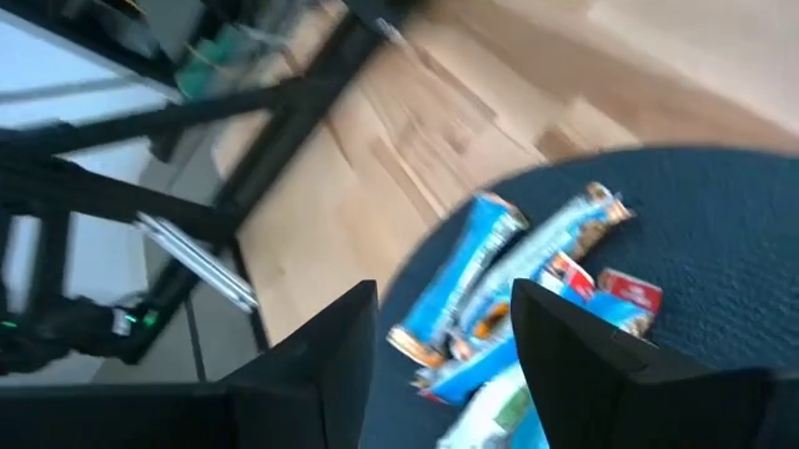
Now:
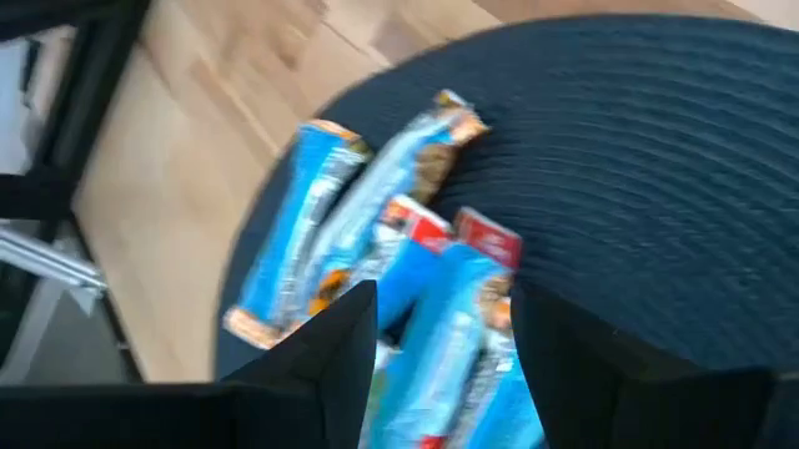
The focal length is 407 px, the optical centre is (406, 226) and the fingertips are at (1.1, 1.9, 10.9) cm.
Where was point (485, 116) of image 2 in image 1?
[627, 205]
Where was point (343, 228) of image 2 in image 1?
[513, 272]
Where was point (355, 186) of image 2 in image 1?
[520, 243]
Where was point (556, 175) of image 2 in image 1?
[687, 252]
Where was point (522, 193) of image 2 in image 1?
[657, 263]
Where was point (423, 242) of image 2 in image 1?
[577, 289]
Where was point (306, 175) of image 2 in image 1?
[481, 230]
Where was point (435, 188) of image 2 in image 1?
[584, 253]
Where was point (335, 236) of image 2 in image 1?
[506, 277]
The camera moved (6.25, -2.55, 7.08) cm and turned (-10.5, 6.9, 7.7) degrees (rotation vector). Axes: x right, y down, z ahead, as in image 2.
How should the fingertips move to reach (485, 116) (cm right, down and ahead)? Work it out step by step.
Same point in image 1: (627, 205)
Lens distortion: small
Corrected for the turn = (627, 205) rotated by (10.5, -6.9, -7.7) degrees = (564, 106)
Parallax in x = 564 - 485 = 79 px
Pixels from centre = 564 - 406 = 158 px
Depth = (focal length * move right - pixels from centre * move ahead) / parallax = (407 * 6.25 - 158 * 7.08) / 79 = (2543.75 - 1118.64) / 79 = 1425.11 / 79 = 18.0 cm
Right of the camera = (x - centre x) * depth / focal length = (485 - 406) * 18.0 / 407 = 3.5 cm
Down from the camera = (y - centre y) * depth / focal length = (116 - 226) * 18.0 / 407 = -4.9 cm
Offset = (right, down, depth) - fingertips = (3.5, -4.9, 18.0) - (1.1, 1.9, 10.9) = (2.4, -6.8, 7.1) cm
Between the fingers? no
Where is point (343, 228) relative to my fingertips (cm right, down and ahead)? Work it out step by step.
Same point in image 1: (513, 272)
Lens distortion: small
Corrected for the turn = (513, 272) rotated by (10.5, -6.9, -7.7) degrees = (462, 186)
Parallax in x = 462 - 343 = 119 px
Pixels from centre = 462 - 406 = 56 px
Depth = (focal length * move right - pixels from centre * move ahead) / parallax = (407 * 6.25 - 56 * 7.08) / 119 = (2543.75 - 396.48) / 119 = 2147.27 / 119 = 18.0 cm
Right of the camera = (x - centre x) * depth / focal length = (343 - 406) * 18.0 / 407 = -2.8 cm
Down from the camera = (y - centre y) * depth / focal length = (228 - 226) * 18.0 / 407 = 0.1 cm
Offset = (right, down, depth) - fingertips = (-2.8, 0.1, 18.0) - (1.1, 1.9, 10.9) = (-3.9, -1.8, 7.1) cm
Between the fingers? no
